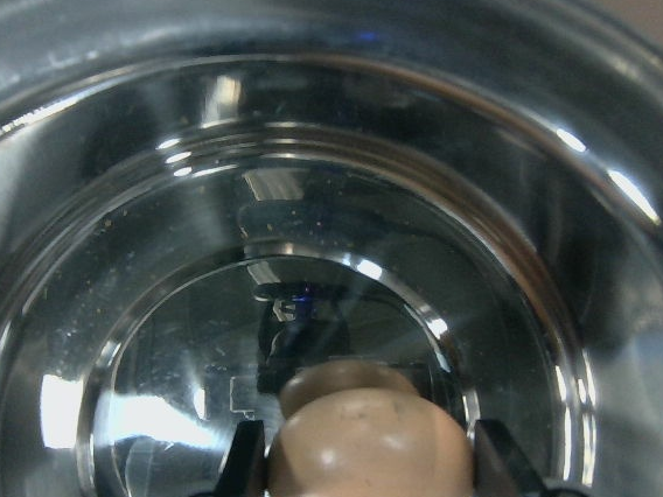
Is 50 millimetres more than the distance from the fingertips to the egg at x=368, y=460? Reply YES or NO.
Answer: YES.
